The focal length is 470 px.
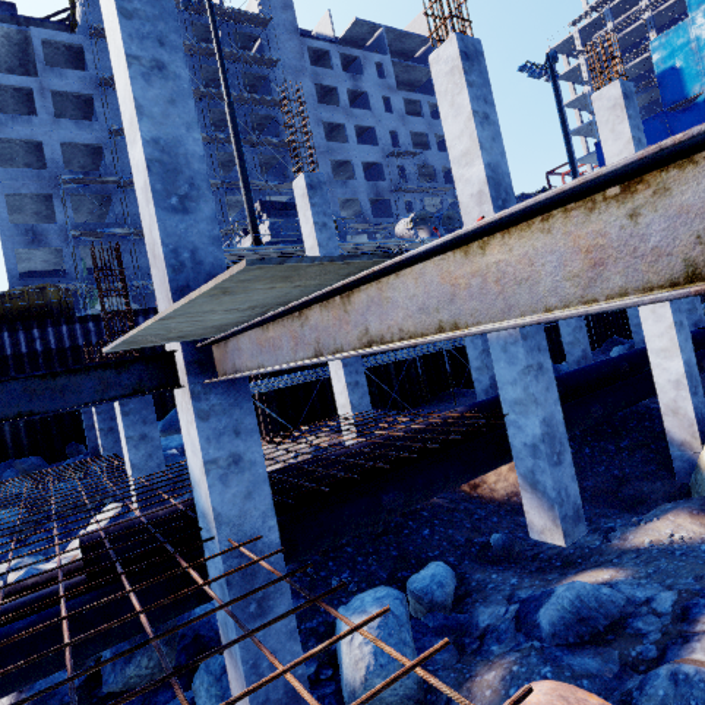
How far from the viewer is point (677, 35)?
171ft

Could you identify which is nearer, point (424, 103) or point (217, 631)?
point (217, 631)

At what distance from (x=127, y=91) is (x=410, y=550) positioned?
325 inches

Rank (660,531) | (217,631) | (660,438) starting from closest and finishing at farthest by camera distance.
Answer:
(217,631)
(660,531)
(660,438)

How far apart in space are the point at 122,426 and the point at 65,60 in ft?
139

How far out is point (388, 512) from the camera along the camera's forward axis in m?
7.99

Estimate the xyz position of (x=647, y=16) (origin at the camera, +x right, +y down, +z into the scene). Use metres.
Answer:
(34.26, -39.35, 55.41)

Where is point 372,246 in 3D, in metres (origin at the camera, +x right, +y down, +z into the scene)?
(0.67, -3.89, 16.95)

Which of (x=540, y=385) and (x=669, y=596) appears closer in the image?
(x=669, y=596)

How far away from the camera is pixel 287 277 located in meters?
1.89

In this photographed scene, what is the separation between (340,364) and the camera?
11402mm

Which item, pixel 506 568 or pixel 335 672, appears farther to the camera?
pixel 506 568

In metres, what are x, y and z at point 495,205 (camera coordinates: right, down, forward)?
(2.16, -2.27, 7.23)

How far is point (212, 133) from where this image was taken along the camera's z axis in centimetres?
3811

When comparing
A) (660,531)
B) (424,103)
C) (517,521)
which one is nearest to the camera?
(660,531)

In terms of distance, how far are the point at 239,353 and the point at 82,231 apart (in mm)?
34629

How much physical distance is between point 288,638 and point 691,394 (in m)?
9.56

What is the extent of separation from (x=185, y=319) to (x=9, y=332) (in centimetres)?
1973

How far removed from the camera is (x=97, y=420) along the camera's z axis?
1260 centimetres

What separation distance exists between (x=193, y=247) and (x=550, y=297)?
378 centimetres

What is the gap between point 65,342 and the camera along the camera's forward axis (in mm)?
18676

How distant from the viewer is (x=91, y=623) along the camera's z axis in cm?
544

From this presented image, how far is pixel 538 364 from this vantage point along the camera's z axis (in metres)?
7.39
